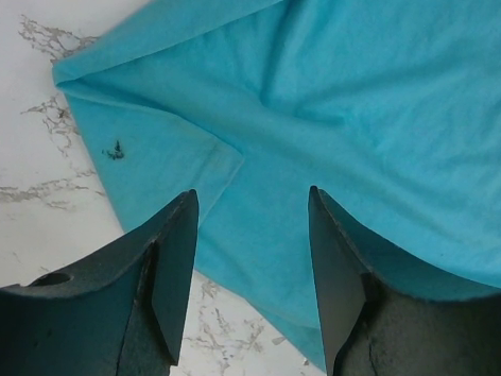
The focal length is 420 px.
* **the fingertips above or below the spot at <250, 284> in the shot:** above
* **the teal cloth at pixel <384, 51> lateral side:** right
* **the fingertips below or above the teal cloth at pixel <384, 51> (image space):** below
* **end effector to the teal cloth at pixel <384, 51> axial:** 0.126 meters
